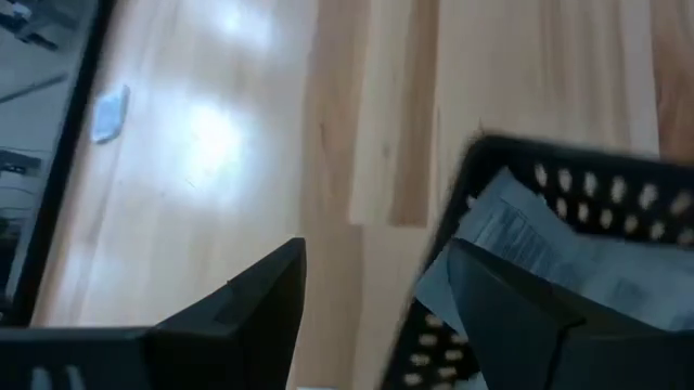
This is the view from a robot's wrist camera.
The spot at pixel x=433, y=21 is more remote from the camera than the spot at pixel x=586, y=321 by 5 inches.
